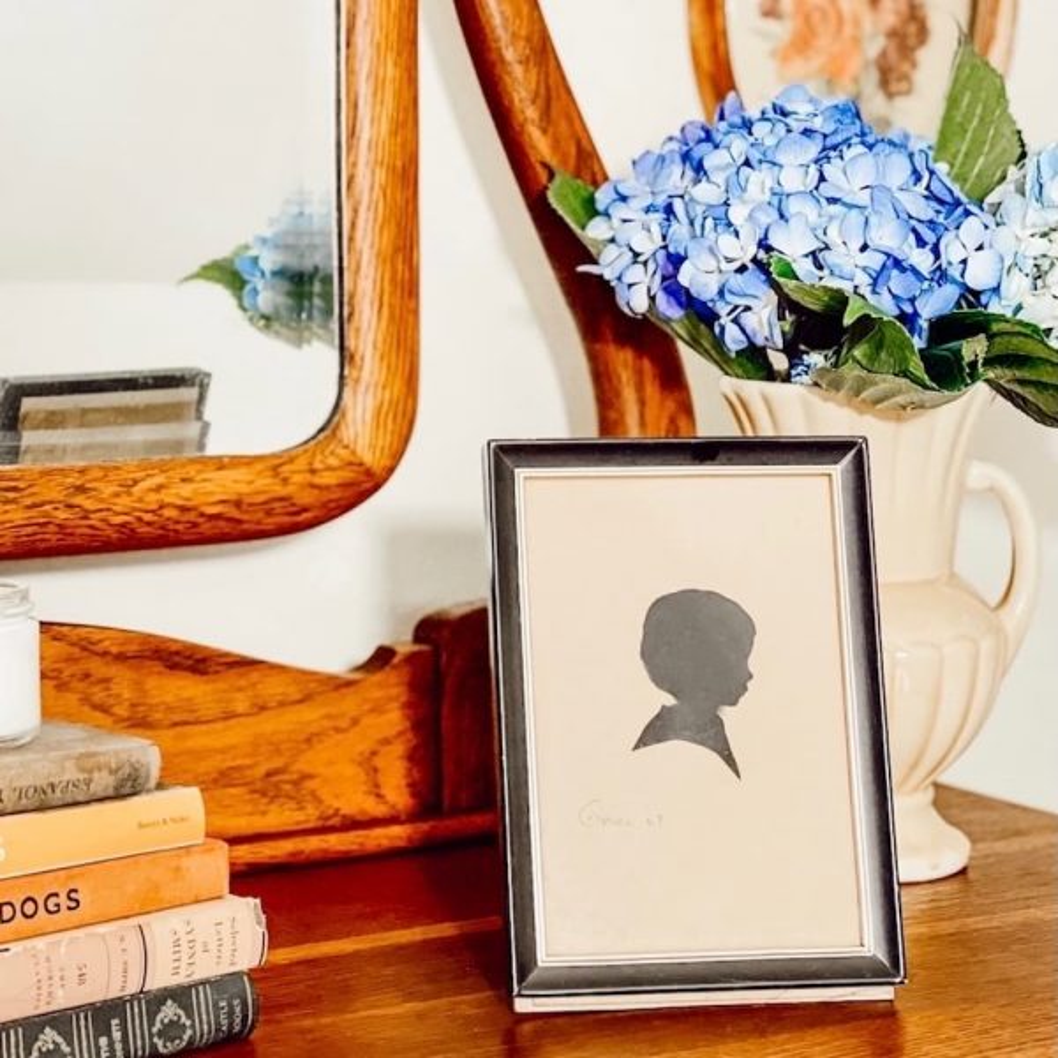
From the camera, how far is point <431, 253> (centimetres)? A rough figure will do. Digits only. 123
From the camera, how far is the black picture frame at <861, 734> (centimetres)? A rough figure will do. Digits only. 99
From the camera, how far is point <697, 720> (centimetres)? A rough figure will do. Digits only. 98
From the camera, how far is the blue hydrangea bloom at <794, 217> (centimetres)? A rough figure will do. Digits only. 103
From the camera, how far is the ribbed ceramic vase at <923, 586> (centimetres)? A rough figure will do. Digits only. 110
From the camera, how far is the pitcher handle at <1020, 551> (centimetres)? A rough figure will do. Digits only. 114
